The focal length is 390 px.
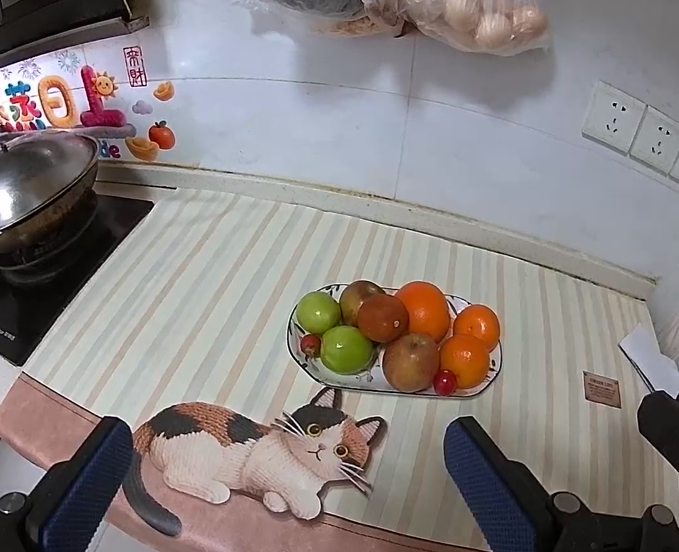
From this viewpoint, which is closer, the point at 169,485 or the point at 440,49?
the point at 169,485

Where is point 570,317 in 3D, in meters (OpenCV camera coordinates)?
(0.385, 0.060, 0.568)

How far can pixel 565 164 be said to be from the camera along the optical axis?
0.523 m

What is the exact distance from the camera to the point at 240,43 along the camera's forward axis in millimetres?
517

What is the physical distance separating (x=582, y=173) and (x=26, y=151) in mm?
901

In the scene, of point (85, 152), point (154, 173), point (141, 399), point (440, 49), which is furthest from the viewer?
point (154, 173)

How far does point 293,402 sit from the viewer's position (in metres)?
0.440

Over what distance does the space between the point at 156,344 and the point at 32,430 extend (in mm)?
214

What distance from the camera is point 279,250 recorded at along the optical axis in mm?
623

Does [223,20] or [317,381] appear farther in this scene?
[223,20]

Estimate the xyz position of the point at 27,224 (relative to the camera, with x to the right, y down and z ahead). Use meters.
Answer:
(-0.449, -0.086, 0.437)

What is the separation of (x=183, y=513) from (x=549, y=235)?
0.681 m

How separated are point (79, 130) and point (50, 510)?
0.898m

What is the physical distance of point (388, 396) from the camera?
45.5 cm

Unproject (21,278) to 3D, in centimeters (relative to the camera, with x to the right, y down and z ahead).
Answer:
(-55.1, -0.6, 52.2)

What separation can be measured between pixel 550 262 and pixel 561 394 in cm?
26.2

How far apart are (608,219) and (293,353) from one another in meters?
0.562

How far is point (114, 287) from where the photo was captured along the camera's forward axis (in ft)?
1.780

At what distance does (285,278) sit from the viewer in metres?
0.578

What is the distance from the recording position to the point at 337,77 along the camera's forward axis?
53.2 cm

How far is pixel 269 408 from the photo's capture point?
0.433 m

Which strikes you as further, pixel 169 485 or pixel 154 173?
pixel 154 173

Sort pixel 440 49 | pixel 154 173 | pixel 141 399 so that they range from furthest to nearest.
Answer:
pixel 154 173 > pixel 440 49 > pixel 141 399
